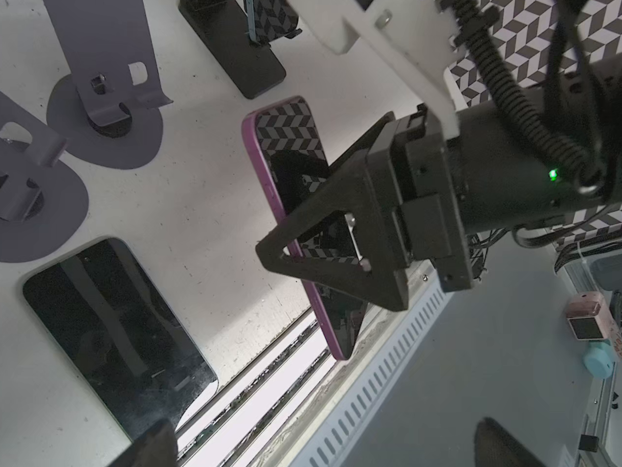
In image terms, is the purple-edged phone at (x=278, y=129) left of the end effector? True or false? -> True.
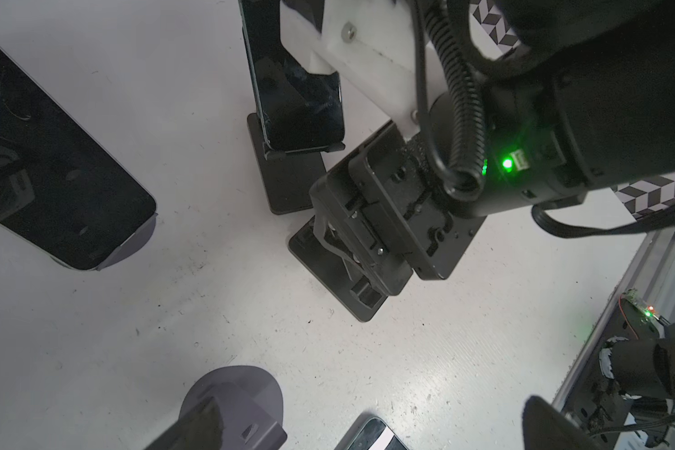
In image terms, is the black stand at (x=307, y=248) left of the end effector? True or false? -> True.
